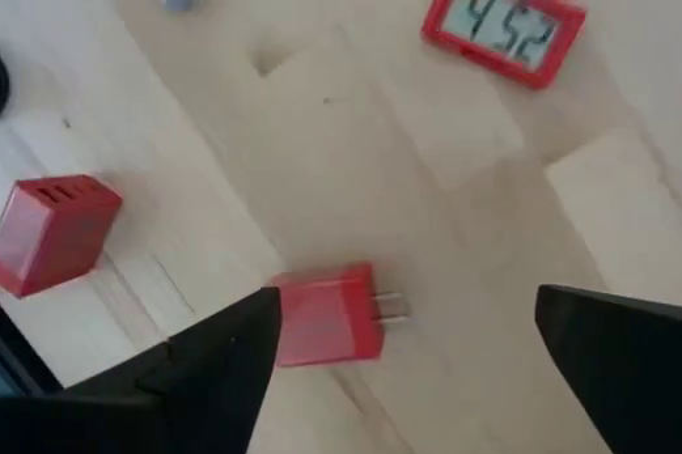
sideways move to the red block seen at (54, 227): 16.8 centimeters left.
